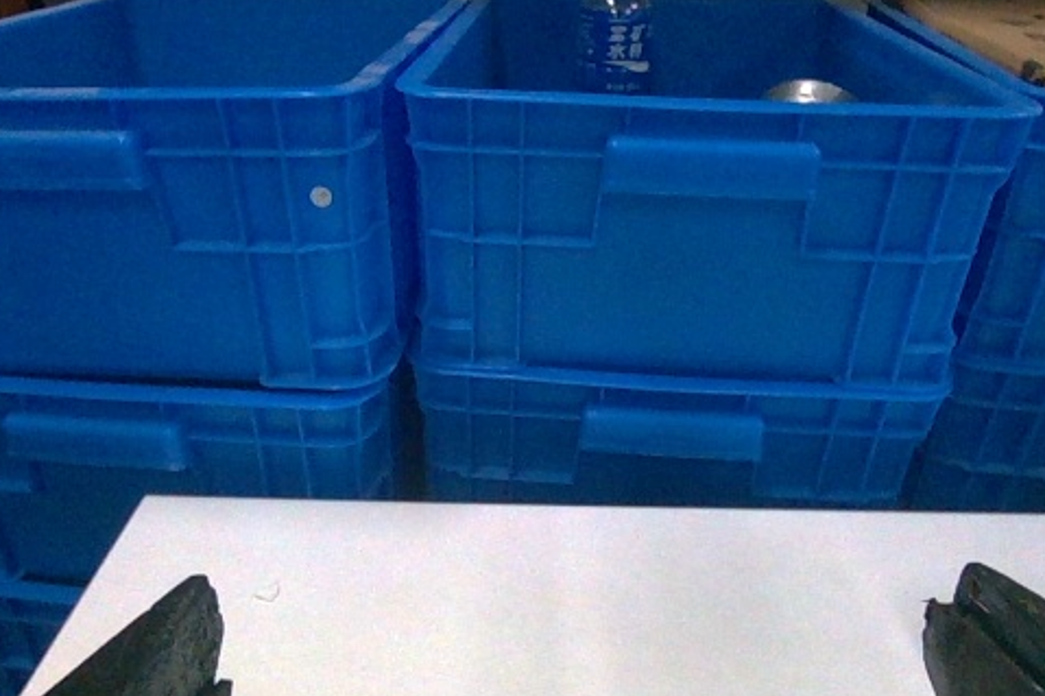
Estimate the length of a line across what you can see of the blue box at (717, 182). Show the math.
Real span ≈ 29.0 cm
Edge pixels: (420, 171), (991, 194)
Span in the image = sqrt((991 - 420)^2 + (194 - 171)^2) = 571 px
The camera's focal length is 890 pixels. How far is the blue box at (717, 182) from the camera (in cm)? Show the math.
Distance = focal length * real span / span in the image = 890 * 29.0 / 571 = 45.2 cm
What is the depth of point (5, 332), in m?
0.48
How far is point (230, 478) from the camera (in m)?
0.51
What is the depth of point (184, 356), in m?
0.48
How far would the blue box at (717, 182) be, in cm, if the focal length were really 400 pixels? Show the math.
Distance = focal length * real span / span in the image = 400 * 29.0 / 571 = 20.3 cm
